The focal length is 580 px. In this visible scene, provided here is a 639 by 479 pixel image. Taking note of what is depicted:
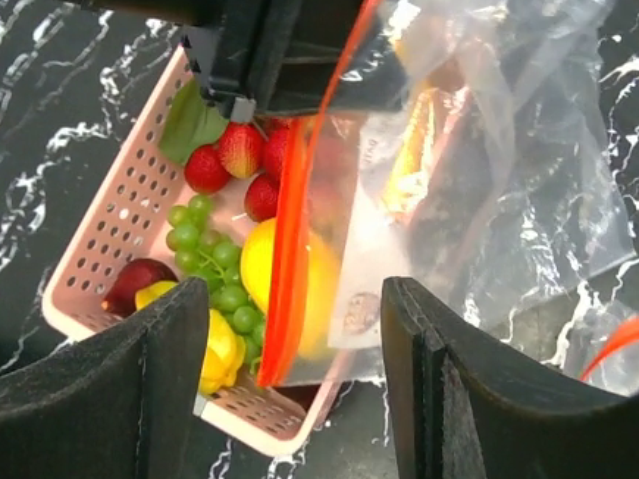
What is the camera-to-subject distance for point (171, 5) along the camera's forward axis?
0.592 ft

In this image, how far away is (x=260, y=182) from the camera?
42.8cm

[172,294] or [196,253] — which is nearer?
[172,294]

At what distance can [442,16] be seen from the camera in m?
0.234

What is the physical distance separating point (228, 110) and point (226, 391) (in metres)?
0.250

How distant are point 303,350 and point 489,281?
17.7 cm

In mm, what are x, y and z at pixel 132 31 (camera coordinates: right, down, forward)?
(-176, -196, 539)

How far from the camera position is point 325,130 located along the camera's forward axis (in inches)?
9.42

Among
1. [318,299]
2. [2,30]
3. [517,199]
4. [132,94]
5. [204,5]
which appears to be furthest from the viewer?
[2,30]

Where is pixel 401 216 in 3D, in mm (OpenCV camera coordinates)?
(40, -11, 283)

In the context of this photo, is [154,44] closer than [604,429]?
No

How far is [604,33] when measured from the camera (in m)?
0.431

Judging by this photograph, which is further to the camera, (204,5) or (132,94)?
(132,94)

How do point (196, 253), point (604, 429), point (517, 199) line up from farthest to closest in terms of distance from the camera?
1. point (196, 253)
2. point (517, 199)
3. point (604, 429)

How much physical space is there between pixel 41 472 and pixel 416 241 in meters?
0.249

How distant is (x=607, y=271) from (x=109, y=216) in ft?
1.161

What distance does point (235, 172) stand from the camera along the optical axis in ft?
1.378

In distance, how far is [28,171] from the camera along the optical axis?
53.1cm

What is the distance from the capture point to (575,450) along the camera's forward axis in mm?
50

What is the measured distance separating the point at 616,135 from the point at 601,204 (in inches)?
2.22

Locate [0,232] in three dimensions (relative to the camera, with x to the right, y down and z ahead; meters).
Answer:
(-0.289, -0.006, 0.524)

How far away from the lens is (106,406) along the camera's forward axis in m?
0.081

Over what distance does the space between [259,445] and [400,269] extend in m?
0.139
